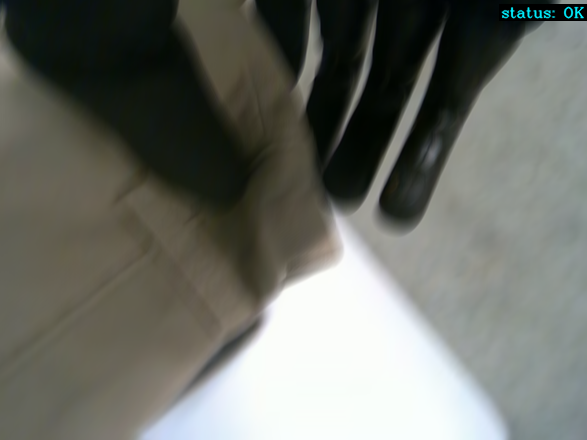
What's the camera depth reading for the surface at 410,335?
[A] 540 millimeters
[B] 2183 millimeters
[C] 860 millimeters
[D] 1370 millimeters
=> A
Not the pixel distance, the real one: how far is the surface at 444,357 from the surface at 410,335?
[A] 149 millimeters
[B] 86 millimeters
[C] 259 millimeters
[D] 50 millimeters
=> B
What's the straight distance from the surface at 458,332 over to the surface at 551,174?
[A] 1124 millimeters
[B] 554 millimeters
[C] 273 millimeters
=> C
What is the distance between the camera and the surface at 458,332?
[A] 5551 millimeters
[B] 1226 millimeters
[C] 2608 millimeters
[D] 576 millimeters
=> D
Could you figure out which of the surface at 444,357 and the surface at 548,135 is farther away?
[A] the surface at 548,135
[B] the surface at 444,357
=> B
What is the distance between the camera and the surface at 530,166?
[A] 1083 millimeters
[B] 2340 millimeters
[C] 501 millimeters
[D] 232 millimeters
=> C
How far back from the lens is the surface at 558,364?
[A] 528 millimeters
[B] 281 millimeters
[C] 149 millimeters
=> A
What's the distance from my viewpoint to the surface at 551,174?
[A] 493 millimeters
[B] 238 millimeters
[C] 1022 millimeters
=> A
